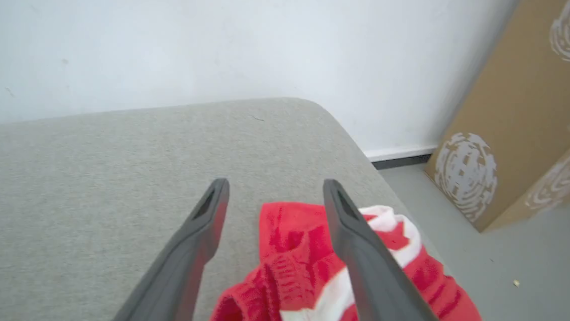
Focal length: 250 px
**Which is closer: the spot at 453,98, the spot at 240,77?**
spot at 240,77

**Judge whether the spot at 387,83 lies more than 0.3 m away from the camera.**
yes

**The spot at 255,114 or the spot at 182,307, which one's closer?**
spot at 182,307

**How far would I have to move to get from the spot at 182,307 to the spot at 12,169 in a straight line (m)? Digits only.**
0.340

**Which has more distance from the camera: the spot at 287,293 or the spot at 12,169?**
spot at 12,169

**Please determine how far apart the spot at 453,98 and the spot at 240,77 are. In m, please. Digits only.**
0.618

